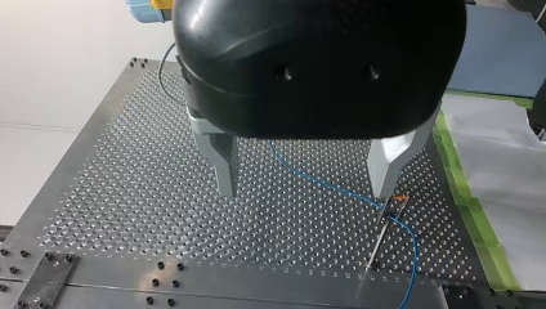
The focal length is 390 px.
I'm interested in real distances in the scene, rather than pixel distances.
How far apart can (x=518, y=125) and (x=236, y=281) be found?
0.884 metres

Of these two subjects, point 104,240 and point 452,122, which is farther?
point 452,122

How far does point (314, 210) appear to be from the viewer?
0.732 m

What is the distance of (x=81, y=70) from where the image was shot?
1.725 meters

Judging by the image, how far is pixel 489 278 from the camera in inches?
25.59

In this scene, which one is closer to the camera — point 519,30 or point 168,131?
point 168,131

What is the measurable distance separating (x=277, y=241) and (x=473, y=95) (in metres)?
0.797

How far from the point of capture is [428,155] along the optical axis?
889 millimetres

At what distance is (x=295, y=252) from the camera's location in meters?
0.656

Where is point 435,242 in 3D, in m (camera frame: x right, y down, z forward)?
(0.281, 0.135, 0.698)

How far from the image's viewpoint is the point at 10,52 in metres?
1.667

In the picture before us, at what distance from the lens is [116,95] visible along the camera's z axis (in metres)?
0.964

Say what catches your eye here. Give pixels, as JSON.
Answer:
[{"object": "orange-tipped clip", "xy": [397, 198]}, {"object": "cable", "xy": [323, 183]}]

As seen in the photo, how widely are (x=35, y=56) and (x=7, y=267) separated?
1402 mm

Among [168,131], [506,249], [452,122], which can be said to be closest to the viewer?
[506,249]

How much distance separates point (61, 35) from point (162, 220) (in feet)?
4.338

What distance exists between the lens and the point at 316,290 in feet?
1.992

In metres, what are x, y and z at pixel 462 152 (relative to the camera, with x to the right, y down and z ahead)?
(0.431, -0.033, 0.913)
